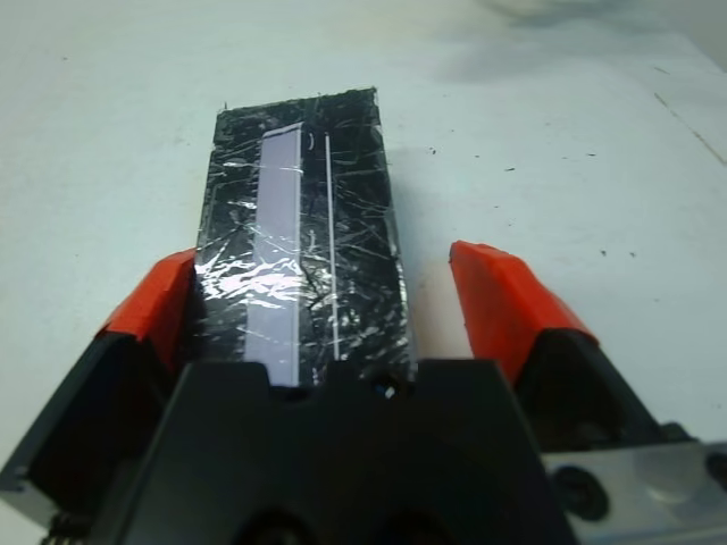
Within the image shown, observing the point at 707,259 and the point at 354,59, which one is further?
the point at 354,59

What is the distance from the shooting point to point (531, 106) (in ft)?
0.512

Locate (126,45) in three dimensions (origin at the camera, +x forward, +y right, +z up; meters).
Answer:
(0.213, -0.137, 0.152)

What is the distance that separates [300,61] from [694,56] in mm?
219

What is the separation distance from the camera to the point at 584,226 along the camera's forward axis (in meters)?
0.122

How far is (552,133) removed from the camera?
0.147 metres

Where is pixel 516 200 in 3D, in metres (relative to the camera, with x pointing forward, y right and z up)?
(0.129, 0.065, 0.033)

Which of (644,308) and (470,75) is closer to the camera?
(644,308)

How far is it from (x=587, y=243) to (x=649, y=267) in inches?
0.78

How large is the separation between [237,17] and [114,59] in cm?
8.1

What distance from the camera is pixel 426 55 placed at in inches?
7.13

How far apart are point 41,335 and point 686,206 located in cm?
23.9

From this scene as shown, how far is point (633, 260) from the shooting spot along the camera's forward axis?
0.374ft

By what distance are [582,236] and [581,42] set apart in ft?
0.463

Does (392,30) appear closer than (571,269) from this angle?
No

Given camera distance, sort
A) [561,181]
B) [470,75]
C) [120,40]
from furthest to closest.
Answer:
1. [120,40]
2. [470,75]
3. [561,181]

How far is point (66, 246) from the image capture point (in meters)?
0.136

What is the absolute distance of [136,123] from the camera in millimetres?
173

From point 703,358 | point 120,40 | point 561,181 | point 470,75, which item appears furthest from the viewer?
point 120,40

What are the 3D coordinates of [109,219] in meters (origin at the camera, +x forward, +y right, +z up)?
(0.142, -0.097, 0.028)

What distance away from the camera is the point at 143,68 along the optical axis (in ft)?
0.648

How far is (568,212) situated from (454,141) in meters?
0.054

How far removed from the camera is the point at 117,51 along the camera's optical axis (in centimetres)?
21.0
